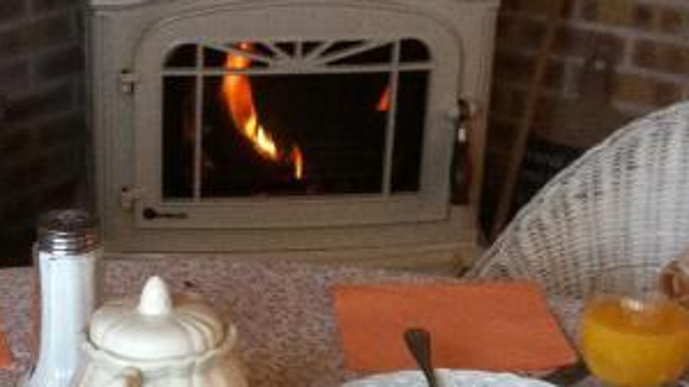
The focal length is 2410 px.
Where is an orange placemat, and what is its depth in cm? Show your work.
Location: (450, 325)
Opposite edges: (335, 316), (563, 332)
Size in pixels = sqrt((563 - 335)^2 + (332 - 316)^2) = 229 px
Physical size ≈ 14.4 cm
Depth = focal length * physical size / size in pixels = 2410 * 14.4 / 229 = 151.5 cm
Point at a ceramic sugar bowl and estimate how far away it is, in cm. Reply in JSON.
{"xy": [157, 381], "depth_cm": 129.1}
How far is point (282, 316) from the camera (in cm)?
154.3
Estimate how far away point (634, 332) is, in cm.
137.5
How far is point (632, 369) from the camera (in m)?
1.382
